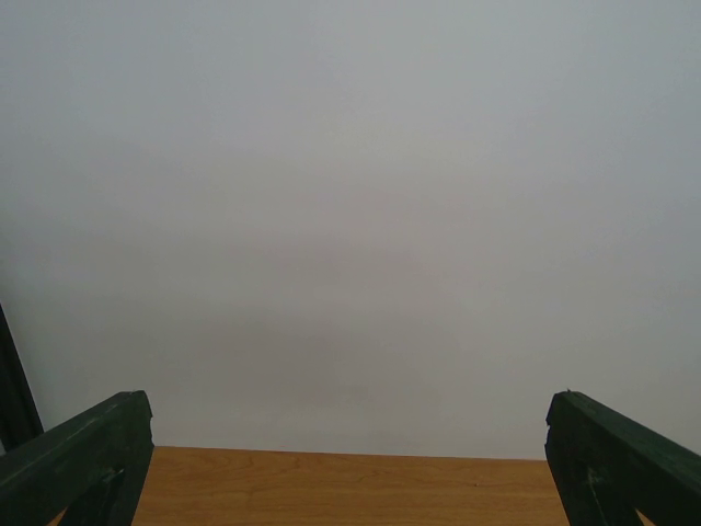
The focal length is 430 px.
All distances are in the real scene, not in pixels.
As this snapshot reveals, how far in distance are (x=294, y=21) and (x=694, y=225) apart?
0.451m

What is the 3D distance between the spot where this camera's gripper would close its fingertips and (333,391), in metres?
0.451

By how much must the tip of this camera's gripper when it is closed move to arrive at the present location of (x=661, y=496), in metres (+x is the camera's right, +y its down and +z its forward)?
(0.045, 0.000, -0.033)

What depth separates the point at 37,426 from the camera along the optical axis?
1.712 feet

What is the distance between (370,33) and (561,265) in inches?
12.11

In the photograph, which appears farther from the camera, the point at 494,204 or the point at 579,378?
the point at 579,378

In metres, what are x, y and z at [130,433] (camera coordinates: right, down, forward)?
(-0.044, 0.034, 0.087)

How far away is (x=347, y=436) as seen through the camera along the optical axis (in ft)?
1.856

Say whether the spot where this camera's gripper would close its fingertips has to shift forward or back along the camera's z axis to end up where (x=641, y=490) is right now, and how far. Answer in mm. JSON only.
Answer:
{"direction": "back", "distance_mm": 29}

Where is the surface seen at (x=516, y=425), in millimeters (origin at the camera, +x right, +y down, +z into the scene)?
(228, 215, 570)

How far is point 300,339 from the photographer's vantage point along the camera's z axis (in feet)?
1.616

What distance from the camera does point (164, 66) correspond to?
366 mm

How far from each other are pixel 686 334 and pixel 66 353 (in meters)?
0.735

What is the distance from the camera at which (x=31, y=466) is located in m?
0.061

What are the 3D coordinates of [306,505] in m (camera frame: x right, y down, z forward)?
(-0.048, 0.287, 0.509)

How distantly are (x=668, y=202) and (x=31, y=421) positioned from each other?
75.4 cm

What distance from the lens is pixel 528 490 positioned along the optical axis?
1.840 ft

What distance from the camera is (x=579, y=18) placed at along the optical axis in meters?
0.361

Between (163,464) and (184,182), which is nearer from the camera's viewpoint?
(184,182)

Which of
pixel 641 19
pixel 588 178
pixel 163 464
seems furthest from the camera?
pixel 163 464

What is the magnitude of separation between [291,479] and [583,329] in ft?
1.314

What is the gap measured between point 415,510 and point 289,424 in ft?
0.612

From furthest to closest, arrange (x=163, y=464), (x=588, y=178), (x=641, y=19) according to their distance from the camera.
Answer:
(x=163, y=464) → (x=588, y=178) → (x=641, y=19)

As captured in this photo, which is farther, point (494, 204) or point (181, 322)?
point (181, 322)

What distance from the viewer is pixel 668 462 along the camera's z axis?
62 millimetres

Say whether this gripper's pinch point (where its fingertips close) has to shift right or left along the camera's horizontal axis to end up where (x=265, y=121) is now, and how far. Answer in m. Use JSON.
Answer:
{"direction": "left", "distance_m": 0.074}

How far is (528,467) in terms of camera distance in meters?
0.592
